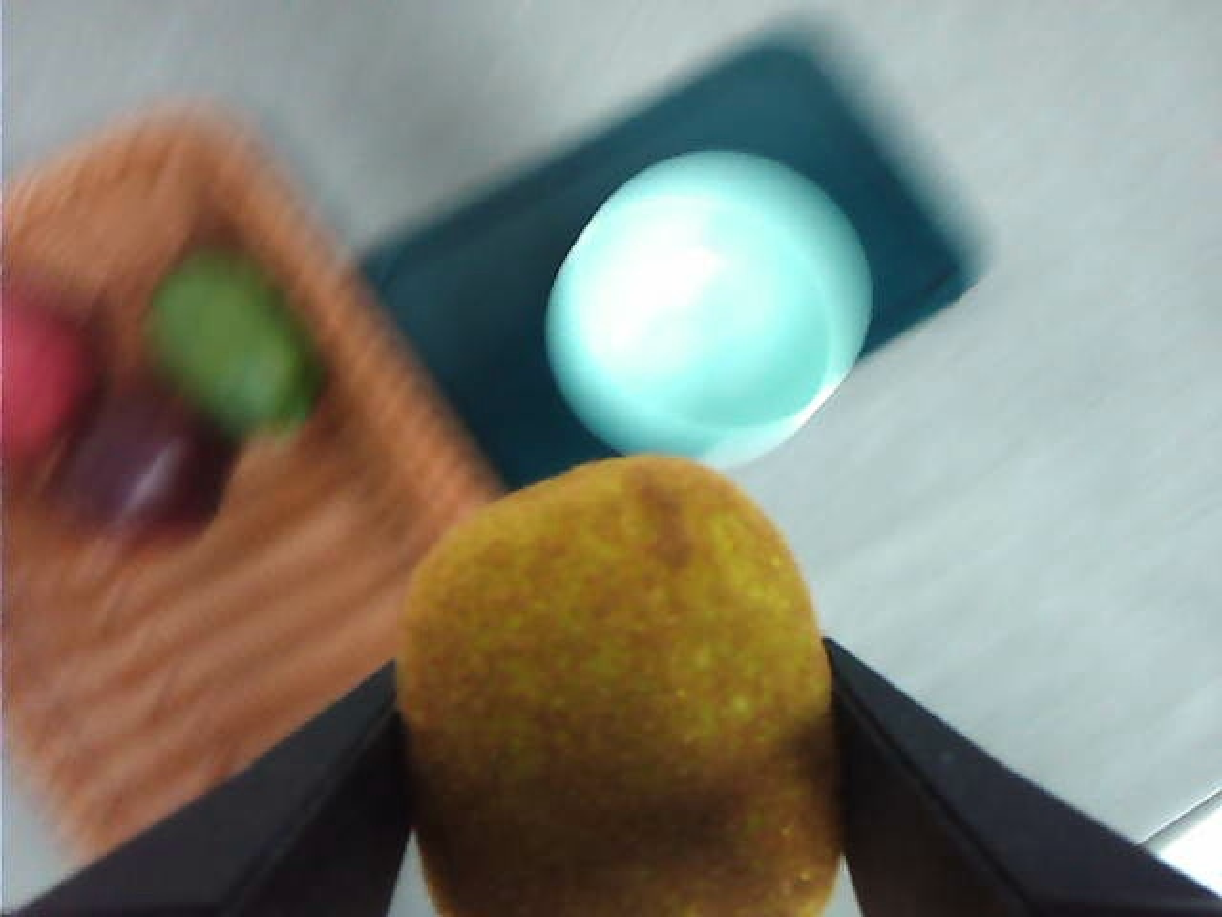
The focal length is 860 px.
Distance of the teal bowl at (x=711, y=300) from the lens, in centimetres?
roughly 39.6 centimetres

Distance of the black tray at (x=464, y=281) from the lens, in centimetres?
roughly 40.6 centimetres

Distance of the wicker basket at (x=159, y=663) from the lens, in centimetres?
roughly 37.3 centimetres

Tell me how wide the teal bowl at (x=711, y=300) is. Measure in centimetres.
roughly 16.1 centimetres

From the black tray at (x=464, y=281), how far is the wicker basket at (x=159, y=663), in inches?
roughly 8.4 inches

